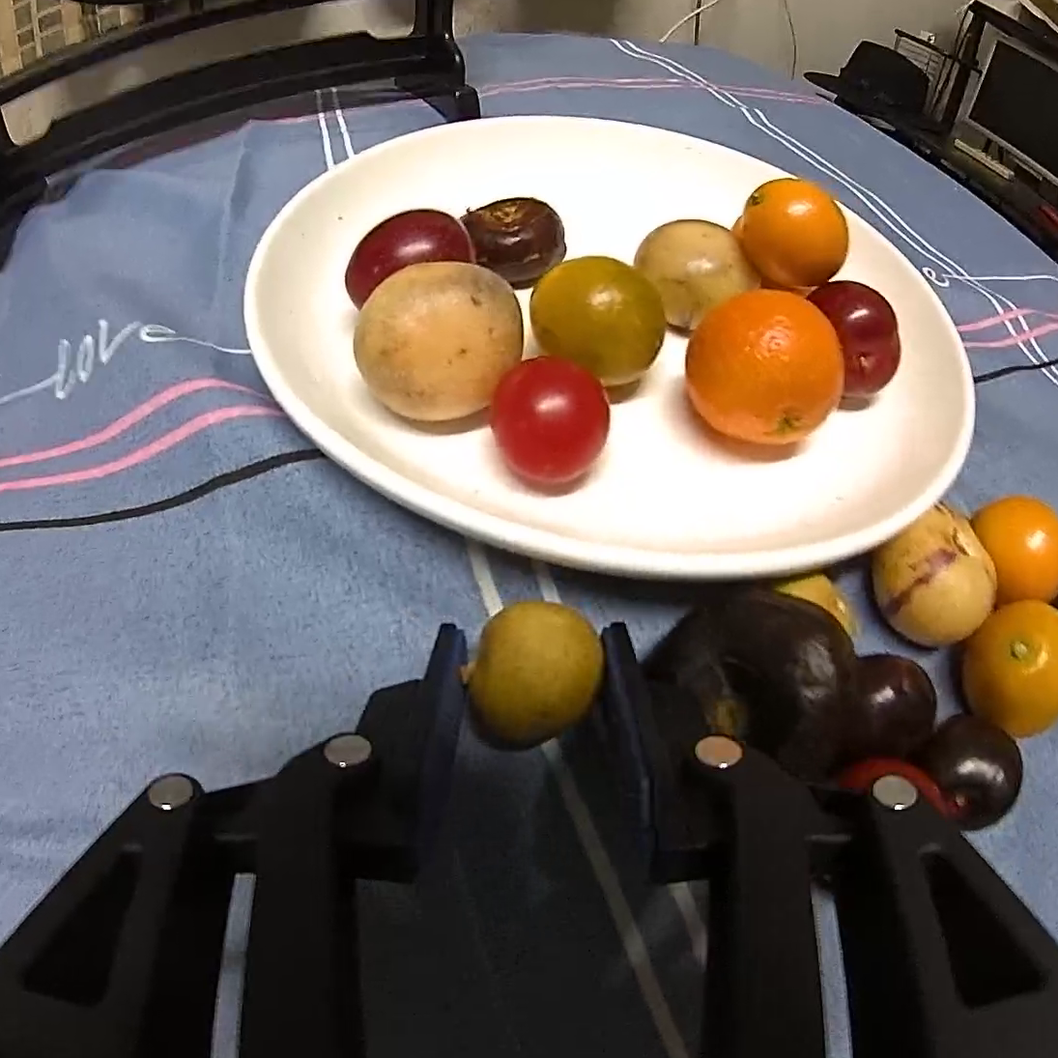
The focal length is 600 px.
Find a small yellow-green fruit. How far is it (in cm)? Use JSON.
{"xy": [534, 672], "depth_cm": 10.6}
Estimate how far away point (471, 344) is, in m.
0.14
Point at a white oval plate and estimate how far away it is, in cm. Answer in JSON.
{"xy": [898, 475], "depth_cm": 15.0}
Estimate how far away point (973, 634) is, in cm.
12.4
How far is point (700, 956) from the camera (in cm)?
9.2
